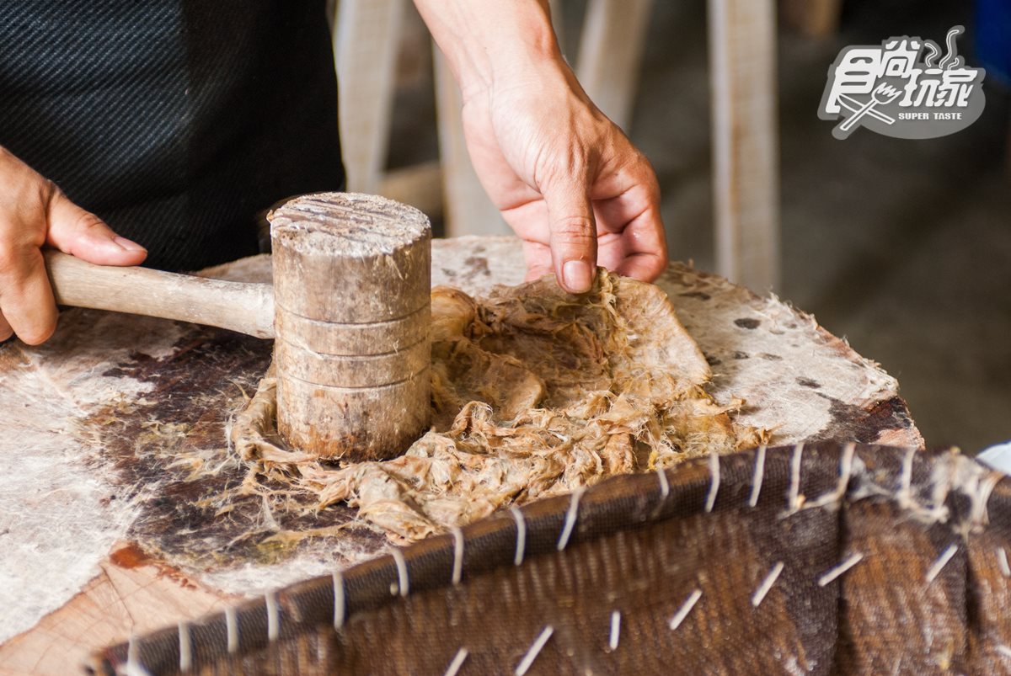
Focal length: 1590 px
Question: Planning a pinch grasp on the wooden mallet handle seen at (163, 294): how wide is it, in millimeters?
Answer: Edge to edge, the wooden mallet handle seen at (163, 294) spans 26 millimeters.

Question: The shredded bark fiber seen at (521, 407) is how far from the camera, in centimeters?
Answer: From the lens, the shredded bark fiber seen at (521, 407) is about 91 centimeters away.

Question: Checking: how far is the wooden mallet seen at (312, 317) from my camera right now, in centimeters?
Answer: The camera sees the wooden mallet seen at (312, 317) at a depth of 83 centimeters.

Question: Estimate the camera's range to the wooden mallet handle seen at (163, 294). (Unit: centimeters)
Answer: The wooden mallet handle seen at (163, 294) lies at roughly 91 centimeters from the camera.

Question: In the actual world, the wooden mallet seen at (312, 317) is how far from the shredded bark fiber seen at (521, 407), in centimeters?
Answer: The vector from the wooden mallet seen at (312, 317) to the shredded bark fiber seen at (521, 407) has a length of 14 centimeters.

